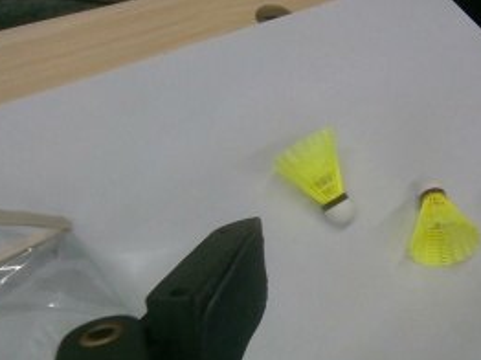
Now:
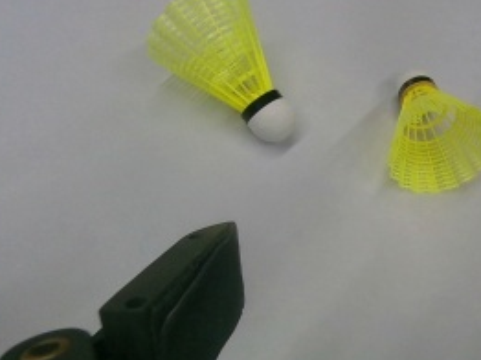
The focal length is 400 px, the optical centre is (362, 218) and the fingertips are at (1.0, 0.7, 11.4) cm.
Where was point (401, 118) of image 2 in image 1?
[420, 217]
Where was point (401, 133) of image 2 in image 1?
[419, 224]
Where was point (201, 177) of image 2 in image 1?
[293, 244]
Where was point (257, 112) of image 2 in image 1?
[333, 207]
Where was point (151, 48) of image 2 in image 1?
[276, 164]
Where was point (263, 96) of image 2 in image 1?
[337, 197]
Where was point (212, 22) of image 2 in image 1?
[314, 154]
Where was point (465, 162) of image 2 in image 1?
[458, 248]
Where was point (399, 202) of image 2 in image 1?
[413, 270]
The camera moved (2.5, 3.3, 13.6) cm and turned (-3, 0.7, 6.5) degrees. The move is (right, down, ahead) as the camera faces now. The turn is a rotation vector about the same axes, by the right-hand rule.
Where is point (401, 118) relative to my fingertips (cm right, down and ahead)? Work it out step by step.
In image 1: (420, 217)
Lens distortion: small
With the camera's turn undone = (420, 217) rotated by (3, -0.7, -6.5) degrees = (413, 190)
Shift in y = 190 - 118 = 72 px
Pixels from centre = 190 - 218 = -28 px
Depth = (focal length * move down - pixels from centre * move ahead) / shift = (400 * 3.3 - (-28) * 13.6) / 72 = (1320 - (-380.8)) / 72 = 1700.8 / 72 = 23.6 cm
Right of the camera = (x - centre x) * depth / focal length = (401 - 362) * 23.6 / 400 = 2.3 cm
Down from the camera = (y - centre y) * depth / focal length = (118 - 218) * 23.6 / 400 = -5.9 cm
Offset = (right, down, depth) - fingertips = (2.3, -5.9, 23.6) - (1.0, 0.7, 11.4) = (1.3, -6.6, 12.2) cm
Would closing now pinch that exact spot? no
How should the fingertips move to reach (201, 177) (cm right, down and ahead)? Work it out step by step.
In image 1: (293, 244)
Lens distortion: small
With the camera's turn undone = (293, 244) rotated by (3, -0.7, -6.5) degrees = (290, 231)
Shift in x = 290 - 201 = 89 px
Pixels from centre = 290 - 362 = -72 px
Depth = (focal length * move right - pixels from centre * move ahead) / shift = (400 * 2.5 - (-72) * 13.6) / 89 = (1000 - (-979.2)) / 89 = 1979.2 / 89 = 22.2 cm
Right of the camera = (x - centre x) * depth / focal length = (201 - 362) * 22.2 / 400 = -8.9 cm
Down from the camera = (y - centre y) * depth / focal length = (177 - 218) * 22.2 / 400 = -2.3 cm
Offset = (right, down, depth) - fingertips = (-8.9, -2.3, 22.2) - (1.0, 0.7, 11.4) = (-9.9, -3.0, 10.8) cm
Would closing now pinch that exact spot? no
